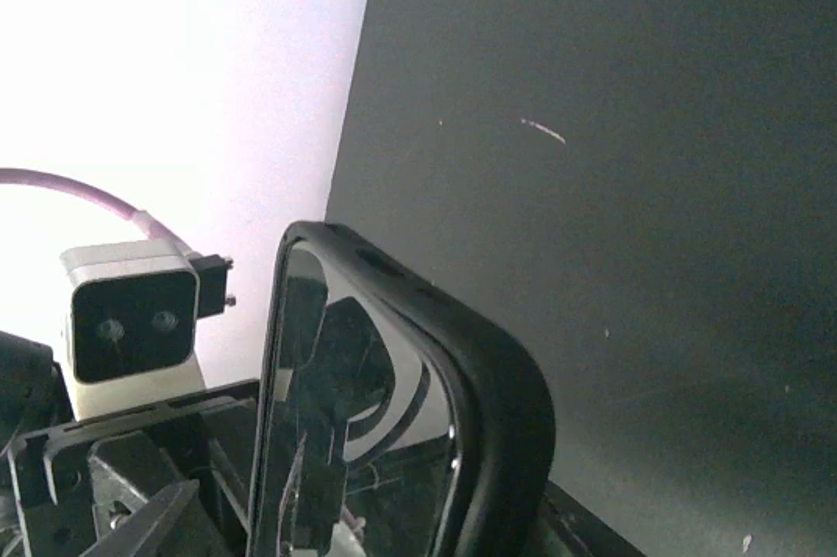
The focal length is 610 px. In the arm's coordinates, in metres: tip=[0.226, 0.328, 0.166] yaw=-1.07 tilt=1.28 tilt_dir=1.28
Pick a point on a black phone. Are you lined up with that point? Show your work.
Black phone: pixel (461, 418)
Spot straight below the gripper: right of the image
Offset right in the image: about 0.033 m (measured parallel to the ground, though from here the point appears left of the landing spot)
Offset up in the image: about 0.012 m
Image right, in the arm's axes = (cos(yaw), sin(yaw)) = (cos(-1.07), sin(-1.07)) = (0.480, -0.877)
Image up, in the arm's axes = (-sin(yaw), cos(yaw)) = (0.877, 0.480)
Move = offset right * image right + offset up * image up = 0.033 * (0.480, -0.877) + 0.012 * (0.877, 0.480) = (0.026, -0.023) m
Target = tip + move = (0.226, 0.328) + (0.026, -0.023) = (0.252, 0.305) m
Distance to move = sqrt(0.026^2 + (-0.023)^2) = 0.035 m
Lined up (within 0.02 m)? 0.035 >= 0.02, so no
